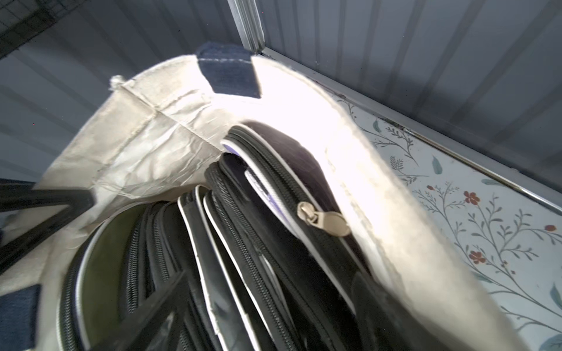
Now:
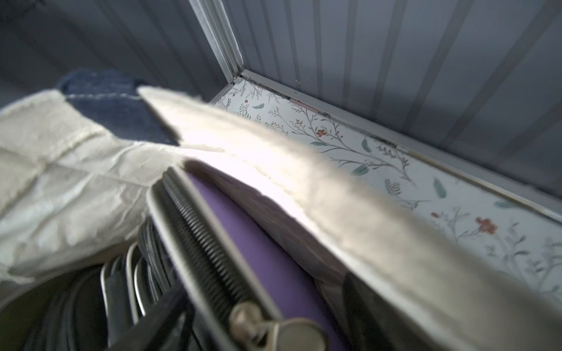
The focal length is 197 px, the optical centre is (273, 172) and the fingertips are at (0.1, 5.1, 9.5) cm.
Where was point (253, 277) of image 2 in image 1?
[307, 191]
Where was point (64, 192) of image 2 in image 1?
[159, 136]
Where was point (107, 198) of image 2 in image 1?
[182, 146]
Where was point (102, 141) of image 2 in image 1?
[194, 97]
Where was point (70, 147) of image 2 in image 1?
[175, 100]
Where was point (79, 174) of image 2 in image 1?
[171, 123]
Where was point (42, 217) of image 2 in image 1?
[144, 154]
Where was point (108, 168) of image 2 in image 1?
[189, 121]
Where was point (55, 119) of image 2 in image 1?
[175, 77]
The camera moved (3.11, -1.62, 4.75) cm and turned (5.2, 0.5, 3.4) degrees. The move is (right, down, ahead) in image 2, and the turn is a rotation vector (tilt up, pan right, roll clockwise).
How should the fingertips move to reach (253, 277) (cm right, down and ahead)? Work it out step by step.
In image 1: (307, 191)
Lens distortion: small
Corrected for the turn = (307, 191) rotated by (-5.2, -0.5, -3.4) degrees = (307, 207)
Shift in y = 207 - 277 = -70 px
Pixels from centre = 207 - 172 = 35 px
Depth = (focal length · move down - pixels from centre · move ahead) / shift = (197 · (-1.62) - 35 · 4.75) / (-70) = (-319.14 - 166.25) / (-70) = -485.39 / (-70) = 6.9 cm
Right of the camera ≈ -0.7 cm
Down from the camera ≈ 3.4 cm
From the fingertips = (right, down, depth) - fingertips = (-0.7, 3.4, 6.9) - (0.1, 5.1, 9.5) = (-0.8, -1.7, -2.6) cm
Would the fingertips close on that exact spot? no
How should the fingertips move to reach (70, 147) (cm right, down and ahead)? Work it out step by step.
In image 1: (175, 100)
Lens distortion: small
Corrected for the turn = (175, 100) rotated by (-5.2, -0.5, -3.4) degrees = (172, 125)
Shift in x = 172 - 70 = 102 px
Pixels from centre = 172 - 273 = -101 px
Depth = (focal length · move right - pixels from centre · move ahead) / shift = (197 · 3.11 - (-101) · 4.75) / 102 = (612.67 - (-479.75)) / 102 = 1092.42 / 102 = 10.7 cm
Right of the camera = (x - centre x) · depth / focal length = (70 - 273) · 10.7 / 197 = -11.0 cm
Down from the camera = (y - centre y) · depth / focal length = (147 - 172) · 10.7 / 197 = -1.4 cm
From the fingertips = (right, down, depth) - fingertips = (-11.0, -1.4, 10.7) - (0.1, 5.1, 9.5) = (-11.1, -6.5, 1.2) cm
Would the fingertips close on that exact spot? no
